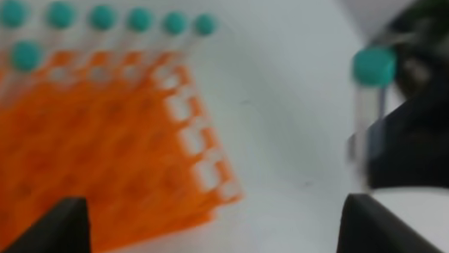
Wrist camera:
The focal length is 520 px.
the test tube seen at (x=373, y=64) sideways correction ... Right 90 millimeters.
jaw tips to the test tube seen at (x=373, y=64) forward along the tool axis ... 162 millimeters.
